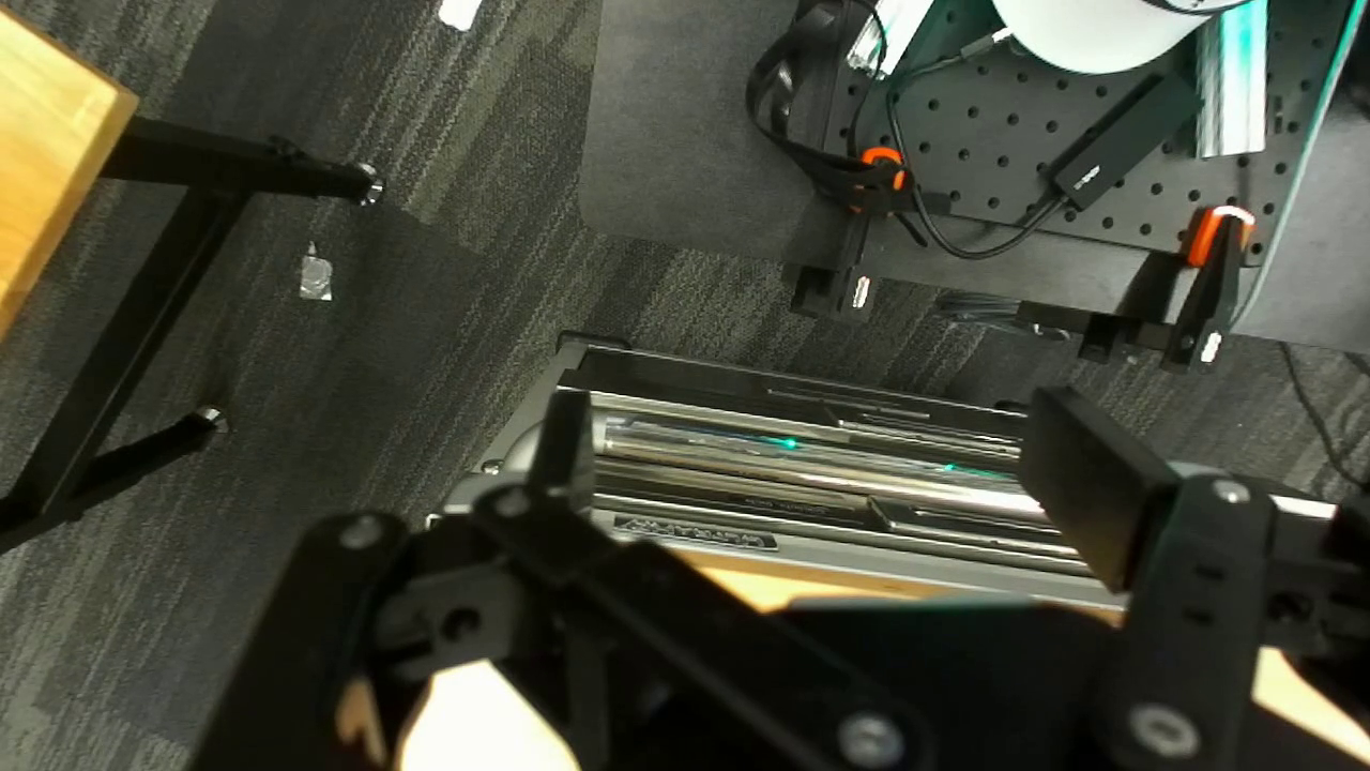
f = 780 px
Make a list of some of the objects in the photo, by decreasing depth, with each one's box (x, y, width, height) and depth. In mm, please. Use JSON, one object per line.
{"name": "silver plastic packet", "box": [300, 241, 33, 60], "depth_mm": 1275}
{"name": "black metal table leg", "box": [72, 407, 152, 105], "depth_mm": 1093}
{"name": "black metal table leg", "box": [0, 188, 250, 363], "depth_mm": 991}
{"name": "black metal table leg", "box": [101, 118, 282, 87], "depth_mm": 703}
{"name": "orange black clamp", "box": [791, 146, 136, 175], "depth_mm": 467}
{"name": "orange black clamp", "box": [1161, 206, 94, 167], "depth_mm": 433}
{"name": "black perforated metal plate", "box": [861, 0, 491, 255], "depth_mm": 427}
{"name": "black strap", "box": [746, 0, 168, 215], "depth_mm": 426}
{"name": "black electronic adapter box", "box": [1052, 73, 149, 138], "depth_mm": 417}
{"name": "black metal machine", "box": [192, 389, 1178, 382], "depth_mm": 84}

